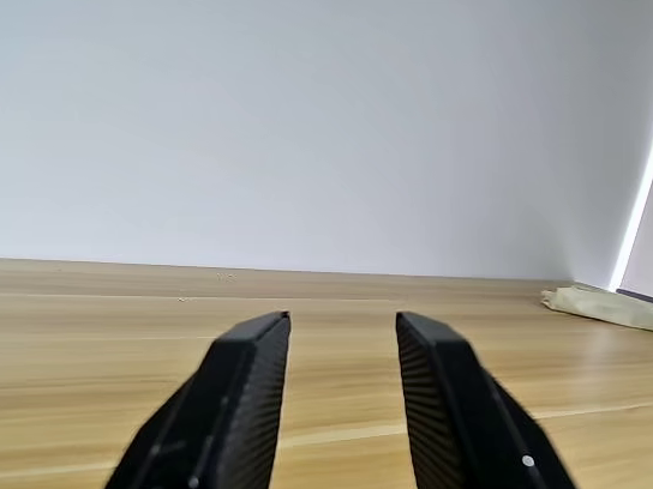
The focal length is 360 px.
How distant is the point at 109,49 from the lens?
529 millimetres

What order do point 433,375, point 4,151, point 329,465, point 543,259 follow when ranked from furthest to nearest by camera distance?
1. point 543,259
2. point 4,151
3. point 329,465
4. point 433,375

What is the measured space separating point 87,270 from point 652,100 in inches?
43.59

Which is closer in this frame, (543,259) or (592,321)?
(592,321)

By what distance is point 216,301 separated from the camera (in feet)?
1.524

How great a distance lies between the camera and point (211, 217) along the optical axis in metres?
0.593

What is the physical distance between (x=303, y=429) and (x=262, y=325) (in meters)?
0.175

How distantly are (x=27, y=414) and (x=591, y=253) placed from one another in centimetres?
99.0

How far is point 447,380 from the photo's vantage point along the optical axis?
63 mm

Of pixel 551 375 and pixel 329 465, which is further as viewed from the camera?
pixel 551 375

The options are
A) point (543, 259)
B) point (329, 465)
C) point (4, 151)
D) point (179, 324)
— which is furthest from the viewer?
point (543, 259)

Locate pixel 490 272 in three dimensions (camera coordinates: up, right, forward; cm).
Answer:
(-6.1, 35.3, 77.0)

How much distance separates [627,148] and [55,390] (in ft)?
3.375

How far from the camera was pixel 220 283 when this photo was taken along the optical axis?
0.537 m

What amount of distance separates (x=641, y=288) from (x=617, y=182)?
0.251m

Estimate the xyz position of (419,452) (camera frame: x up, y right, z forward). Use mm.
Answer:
(-42, 19, 70)

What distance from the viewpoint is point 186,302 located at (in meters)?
0.447

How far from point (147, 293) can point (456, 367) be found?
476mm

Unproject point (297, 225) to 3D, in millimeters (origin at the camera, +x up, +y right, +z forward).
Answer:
(31, -51, 638)

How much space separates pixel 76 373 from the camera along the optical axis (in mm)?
270

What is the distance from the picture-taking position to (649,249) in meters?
0.797

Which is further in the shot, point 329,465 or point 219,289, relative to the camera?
point 219,289

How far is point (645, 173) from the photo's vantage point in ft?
2.630
